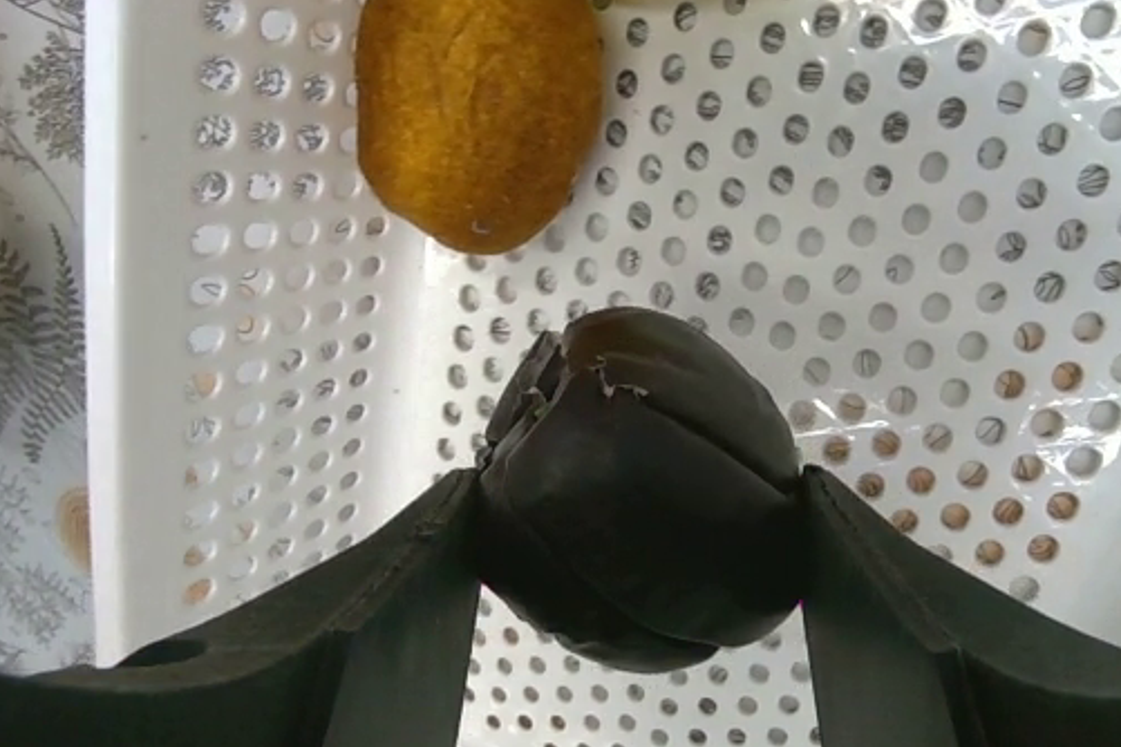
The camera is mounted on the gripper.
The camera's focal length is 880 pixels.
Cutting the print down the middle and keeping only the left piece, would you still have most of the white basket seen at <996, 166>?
No.
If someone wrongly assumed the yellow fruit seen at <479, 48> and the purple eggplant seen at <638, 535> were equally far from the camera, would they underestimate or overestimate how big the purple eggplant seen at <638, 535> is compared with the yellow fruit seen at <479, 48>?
Overestimate.
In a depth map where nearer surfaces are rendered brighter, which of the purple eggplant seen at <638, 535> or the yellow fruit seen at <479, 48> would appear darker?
The yellow fruit.
